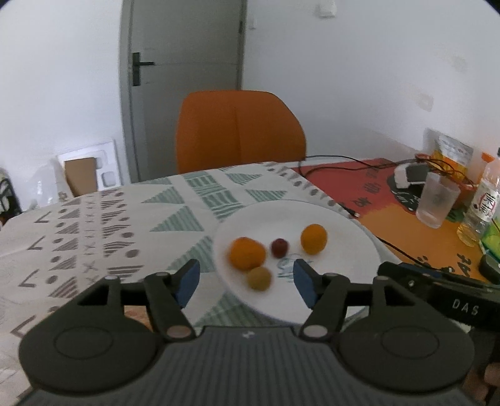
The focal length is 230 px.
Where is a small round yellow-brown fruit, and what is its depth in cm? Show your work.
Location: (315, 236)
Edge pixels: (300, 239), (327, 239)
Size in pixels = 327 - 300 = 27 px
Actual size ≈ 3.5 cm
Distance from the camera = focal length · actual size / size in pixels = 230 · 3.5 / 27 = 29.8 cm
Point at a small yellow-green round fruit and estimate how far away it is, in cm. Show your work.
Location: (259, 278)
Edge pixels: (246, 278), (271, 278)
Size in pixels = 271 - 246 = 25 px
Actual size ≈ 2.7 cm
Distance from the camera = focal length · actual size / size in pixels = 230 · 2.7 / 25 = 24.8 cm
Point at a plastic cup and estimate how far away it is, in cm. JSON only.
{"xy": [440, 193], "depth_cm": 35.2}
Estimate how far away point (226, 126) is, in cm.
73.9
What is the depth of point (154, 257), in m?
0.28
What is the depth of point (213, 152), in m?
0.71
